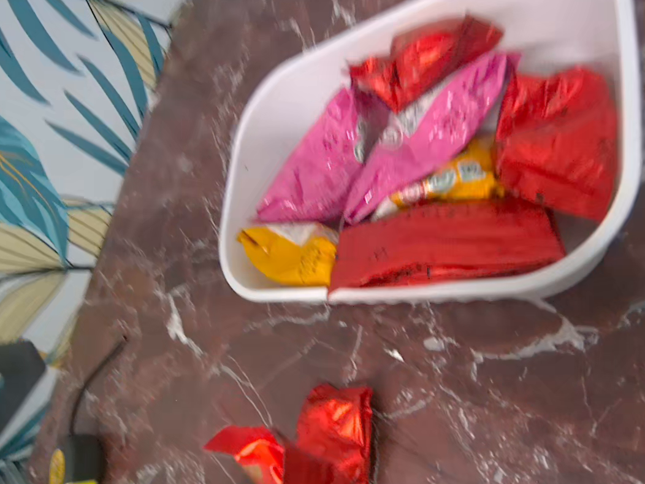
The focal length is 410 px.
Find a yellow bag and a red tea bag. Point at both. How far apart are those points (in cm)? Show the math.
Yellow bag: at (287, 249), depth: about 28.1 cm
Red tea bag: at (439, 47), depth: about 21.7 cm
Difference across the image: about 12.7 cm
Depth difference = 28.1 - 21.7 = 6.4 cm
Total distance = sqrt(difference across the image^2 + depth difference^2) = sqrt(12.7^2 + 6.4^2) = 14.2 cm
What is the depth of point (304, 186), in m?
0.294
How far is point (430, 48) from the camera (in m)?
0.221
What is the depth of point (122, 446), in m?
0.427
